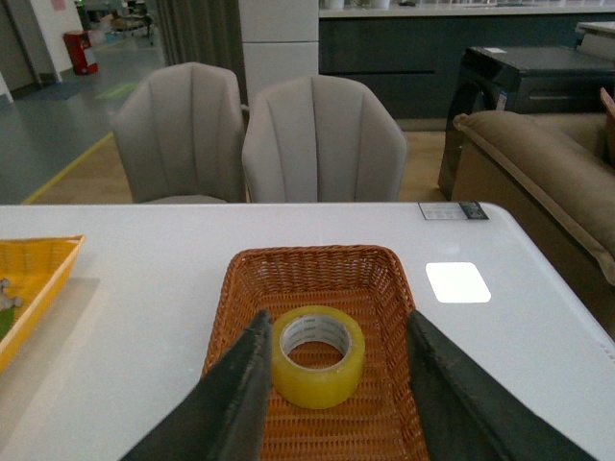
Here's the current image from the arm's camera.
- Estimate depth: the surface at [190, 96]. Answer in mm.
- From the lens, the surface at [190, 96] is about 1261mm away.
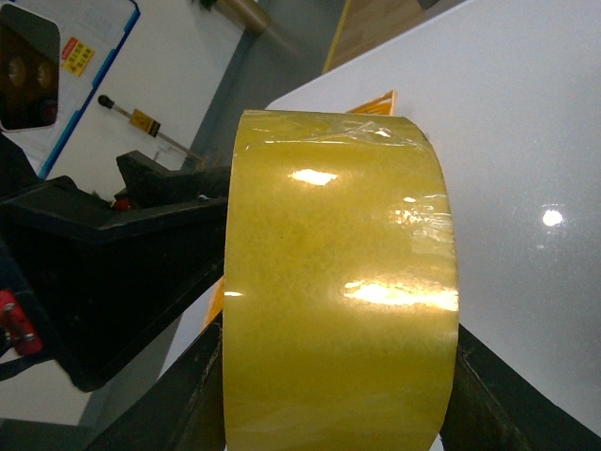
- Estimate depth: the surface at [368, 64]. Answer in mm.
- From the lens, the surface at [368, 64] is about 700mm away.
